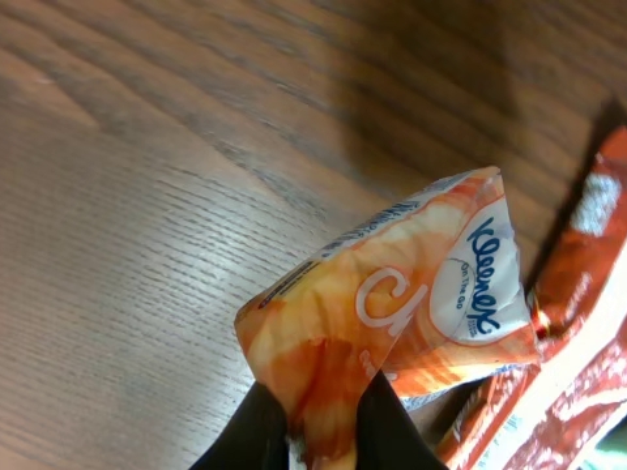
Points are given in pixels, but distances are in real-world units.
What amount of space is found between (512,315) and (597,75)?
10.1 cm

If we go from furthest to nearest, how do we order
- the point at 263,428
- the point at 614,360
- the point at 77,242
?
the point at 77,242, the point at 614,360, the point at 263,428

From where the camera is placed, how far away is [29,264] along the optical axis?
0.182 metres

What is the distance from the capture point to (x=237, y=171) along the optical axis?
0.163 meters

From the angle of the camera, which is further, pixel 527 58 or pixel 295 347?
pixel 527 58

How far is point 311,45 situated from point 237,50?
0.086 ft

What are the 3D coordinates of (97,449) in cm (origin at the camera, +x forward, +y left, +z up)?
(21.3, 11.0, -10.9)

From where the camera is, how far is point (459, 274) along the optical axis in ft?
0.308

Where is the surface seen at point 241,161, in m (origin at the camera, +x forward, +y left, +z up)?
(0.161, 0.028, 0.028)

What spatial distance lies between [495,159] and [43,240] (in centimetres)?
18.5

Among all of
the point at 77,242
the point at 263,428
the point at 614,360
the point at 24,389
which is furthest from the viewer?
the point at 24,389

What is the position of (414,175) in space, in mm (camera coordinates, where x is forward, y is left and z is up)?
(159, -38, 22)

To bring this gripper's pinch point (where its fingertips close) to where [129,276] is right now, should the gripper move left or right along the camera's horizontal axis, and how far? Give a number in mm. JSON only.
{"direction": "left", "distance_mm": 77}

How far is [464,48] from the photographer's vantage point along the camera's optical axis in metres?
0.144

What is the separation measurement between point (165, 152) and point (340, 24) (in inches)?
3.12

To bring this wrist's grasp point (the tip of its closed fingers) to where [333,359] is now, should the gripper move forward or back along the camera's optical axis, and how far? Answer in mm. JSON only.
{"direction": "back", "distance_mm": 18}

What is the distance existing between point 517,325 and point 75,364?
0.631 feet

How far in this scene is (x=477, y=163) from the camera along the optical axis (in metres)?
0.156

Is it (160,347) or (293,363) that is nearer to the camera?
(293,363)

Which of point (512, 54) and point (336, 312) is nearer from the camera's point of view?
point (336, 312)

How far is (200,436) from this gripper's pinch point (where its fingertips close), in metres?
0.139

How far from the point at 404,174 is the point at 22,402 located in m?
0.212

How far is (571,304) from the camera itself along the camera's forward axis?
0.143 meters

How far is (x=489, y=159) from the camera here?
15.5 cm

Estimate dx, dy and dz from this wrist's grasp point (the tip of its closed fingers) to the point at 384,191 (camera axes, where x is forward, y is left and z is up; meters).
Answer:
(0.066, -0.028, 0.051)

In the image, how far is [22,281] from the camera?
0.185 metres

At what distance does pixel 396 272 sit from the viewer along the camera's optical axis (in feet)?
0.282
